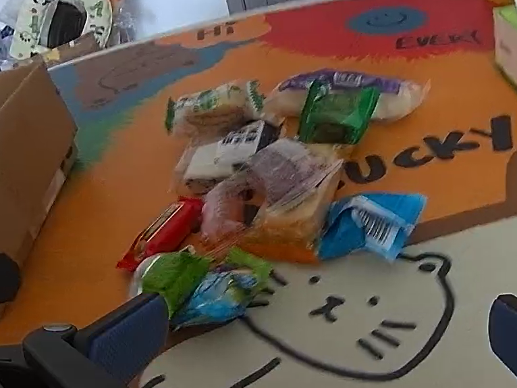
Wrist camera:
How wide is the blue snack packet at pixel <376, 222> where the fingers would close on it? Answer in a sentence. The blue snack packet at pixel <376, 222> measures 3.4 centimetres across.
